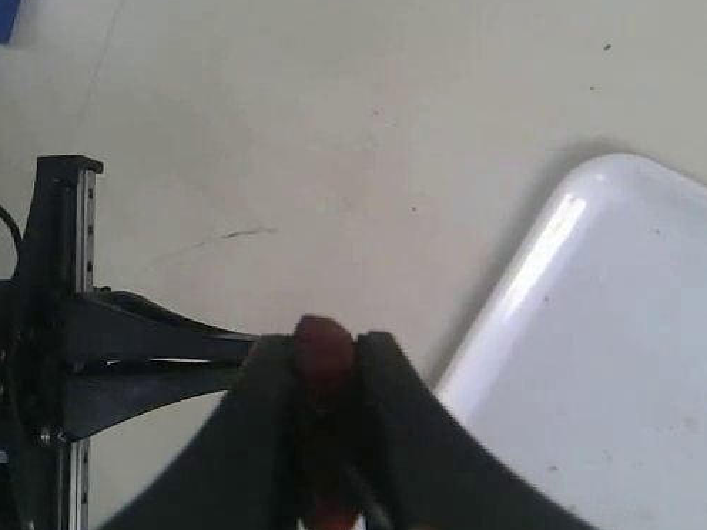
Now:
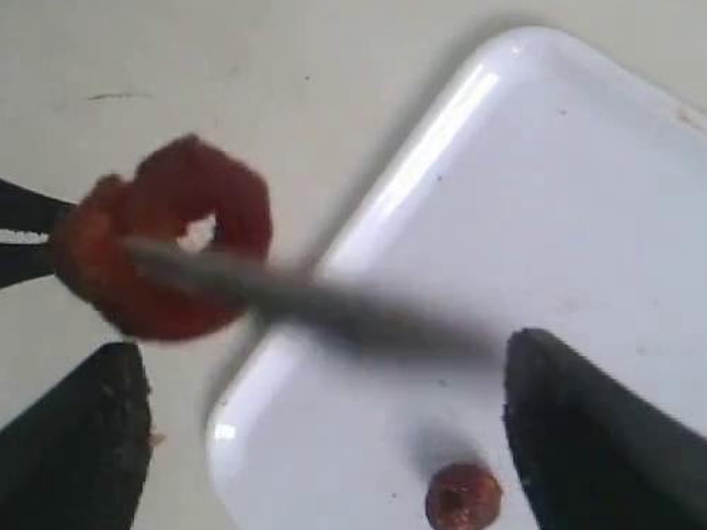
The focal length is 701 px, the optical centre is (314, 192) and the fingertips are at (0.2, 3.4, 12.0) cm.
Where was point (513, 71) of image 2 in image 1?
[602, 197]
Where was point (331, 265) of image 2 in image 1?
[451, 384]
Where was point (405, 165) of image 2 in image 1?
[511, 289]
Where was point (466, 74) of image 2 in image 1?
[557, 201]
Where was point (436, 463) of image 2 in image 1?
out of view
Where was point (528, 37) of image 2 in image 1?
[612, 164]
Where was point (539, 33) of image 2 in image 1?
[623, 160]
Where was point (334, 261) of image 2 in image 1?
[454, 380]
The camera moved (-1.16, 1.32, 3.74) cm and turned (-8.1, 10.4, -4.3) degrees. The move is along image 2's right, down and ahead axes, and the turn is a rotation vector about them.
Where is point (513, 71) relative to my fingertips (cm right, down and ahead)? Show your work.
Same point in image 1: (602, 197)
Lens distortion: small
Without the rotation = (602, 197) rotated by (8.1, -10.4, 4.3) degrees = (466, 116)
Parallax in x = 466 − 513 = -47 px
Pixels from centre = 466 − 314 = 152 px
Depth = (focal length × move right − pixels from centre × move ahead) / parallax = (701 × (-1.16) − 152 × 3.74) / (-47) = (-813.16 − 568.48) / (-47) = -1381.64 / (-47) = 29.4 cm
Right of the camera = (x − centre x) × depth / focal length = (513 − 314) × 29.4 / 701 = 8.3 cm
Down from the camera = (y − centre y) × depth / focal length = (71 − 192) × 29.4 / 701 = -5.1 cm
From the fingertips = (right, down, depth) − fingertips = (8.3, -5.1, 29.4) − (0.2, 3.4, 12.0) = (8.1, -8.5, 17.4) cm
Would the fingertips close on that exact spot? no
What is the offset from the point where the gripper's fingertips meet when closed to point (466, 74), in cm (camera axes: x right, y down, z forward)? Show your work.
Same point in image 1: (557, 201)
Lens distortion: small
Without the rotation = (557, 201) rotated by (8.1, -10.4, 4.3) degrees = (425, 116)
Parallax in y = 116 − 74 = 42 px
Pixels from centre = 116 − 192 = -76 px
Depth = (focal length × move down − pixels from centre × move ahead) / parallax = (701 × 1.32 − (-76) × 3.74) / 42 = (925.32 − (-284.24)) / 42 = 1209.56 / 42 = 28.8 cm
Right of the camera = (x − centre x) × depth / focal length = (466 − 314) × 28.8 / 701 = 6.2 cm
Down from the camera = (y − centre y) × depth / focal length = (74 − 192) × 28.8 / 701 = -4.8 cm
From the fingertips = (right, down, depth) − fingertips = (6.2, -4.8, 28.8) − (0.2, 3.4, 12.0) = (6.0, -8.2, 16.8) cm
Would the fingertips close on that exact spot? no
